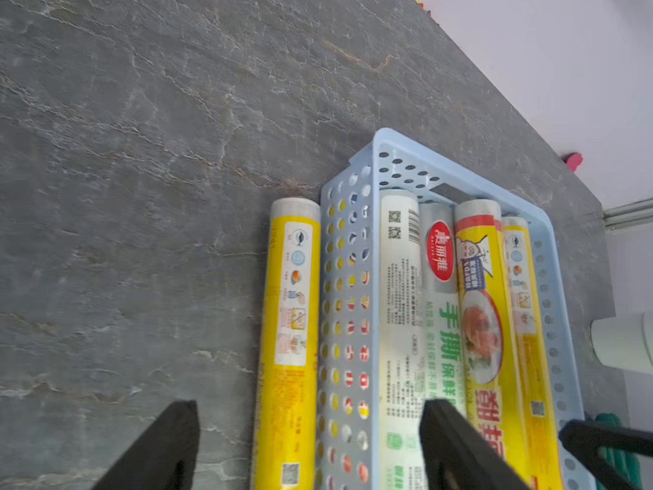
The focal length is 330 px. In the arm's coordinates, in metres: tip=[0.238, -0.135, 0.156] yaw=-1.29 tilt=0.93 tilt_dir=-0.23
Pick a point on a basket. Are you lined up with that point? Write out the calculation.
Basket: pixel (394, 163)
Spot straight below the gripper: (176, 375)
Offset right in the picture ≈ 0.137 m
Offset up in the picture ≈ 0.147 m
Picture right, in the arm's axes = (cos(yaw), sin(yaw)) = (cos(-1.29), sin(-1.29)) = (0.277, -0.961)
Picture up, in the arm's axes = (-sin(yaw), cos(yaw)) = (0.961, 0.277)
Move = offset right × picture right + offset up × picture up = 0.137 × (0.277, -0.961) + 0.147 × (0.961, 0.277) = (0.179, -0.091) m
New position = tip + move = (0.238, -0.135) + (0.179, -0.091) = (0.417, -0.226) m
Length of the move = √(0.179² + (-0.091)²) = 0.201 m
Lined up (within 0.02 m)? 0.201 ≥ 0.02, so no
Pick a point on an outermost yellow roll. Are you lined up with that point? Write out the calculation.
Outermost yellow roll: pixel (285, 417)
Spot straight below the gripper: (176, 375)
Offset right in the picture ≈ 0.056 m
Offset up in the picture ≈ -0.021 m
Picture right, in the arm's axes = (cos(yaw), sin(yaw)) = (cos(-1.29), sin(-1.29)) = (0.277, -0.961)
Picture up, in the arm's axes = (-sin(yaw), cos(yaw)) = (0.961, 0.277)
Move = offset right × picture right + offset up × picture up = 0.056 × (0.277, -0.961) + (-0.021) × (0.961, 0.277) = (-0.005, -0.060) m
New position = tip + move = (0.238, -0.135) + (-0.005, -0.060) = (0.233, -0.195) m
Length of the move = √((-0.005)² + (-0.060)²) = 0.060 m
Lined up (within 0.02 m)? 0.060 ≥ 0.02, so no
